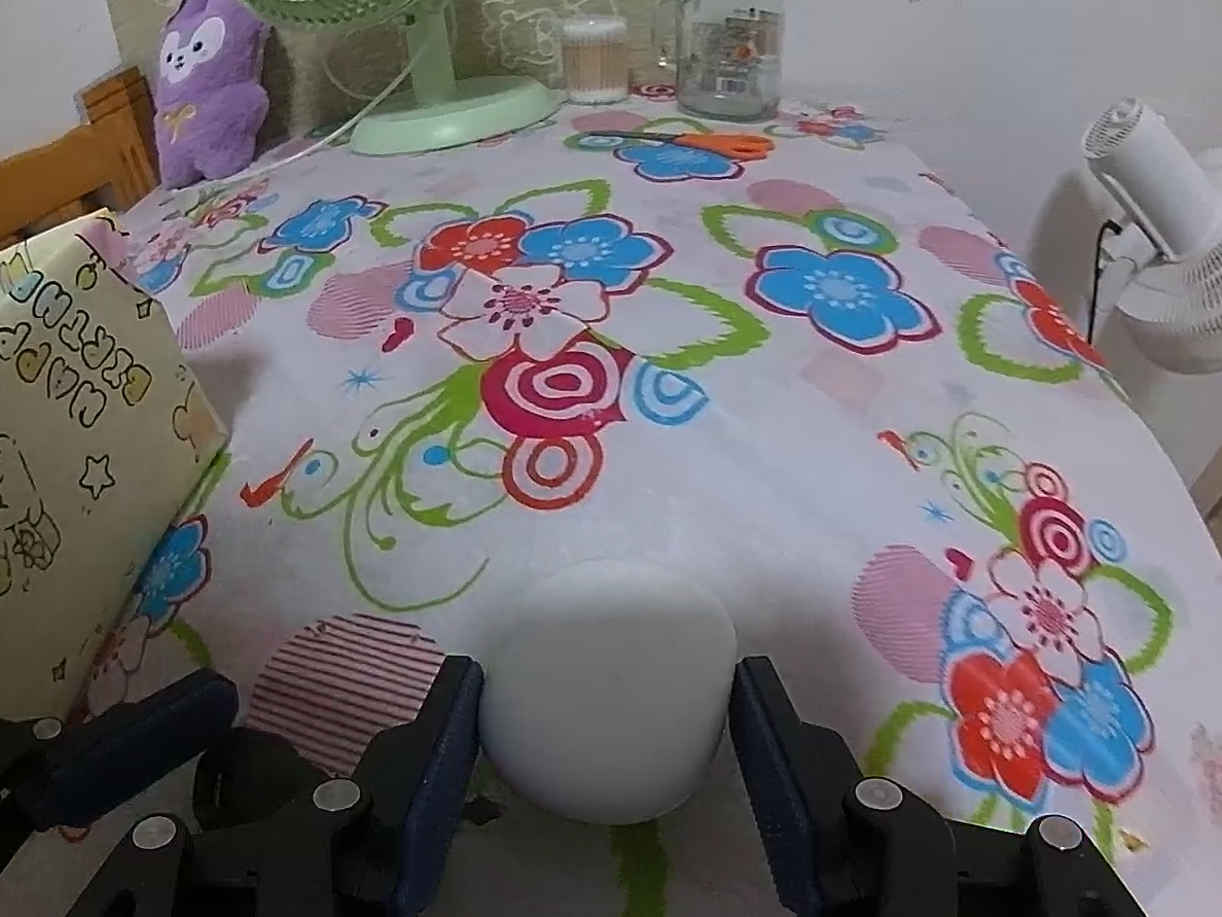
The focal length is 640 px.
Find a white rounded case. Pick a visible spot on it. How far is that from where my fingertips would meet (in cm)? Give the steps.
Where the fingertips would meet: pixel (610, 687), depth: about 12.9 cm
White rounded case: pixel (611, 692), depth: about 10.8 cm
Forward = object depth - fingertip depth = 10.8 - 12.9 = -2.1 cm
Right of the fingertips: about 0.0 cm
Down from the fingertips: about -0.5 cm
Straight-line distance = sqrt(forward^2 + right^2 + down^2) = sqrt((-2.1)^2 + 0.0^2 + (-0.5)^2) = 2.2 cm
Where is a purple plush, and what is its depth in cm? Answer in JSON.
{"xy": [211, 84], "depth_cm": 38.7}
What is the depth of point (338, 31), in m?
0.318
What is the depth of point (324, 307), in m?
0.252
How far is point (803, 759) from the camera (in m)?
0.084
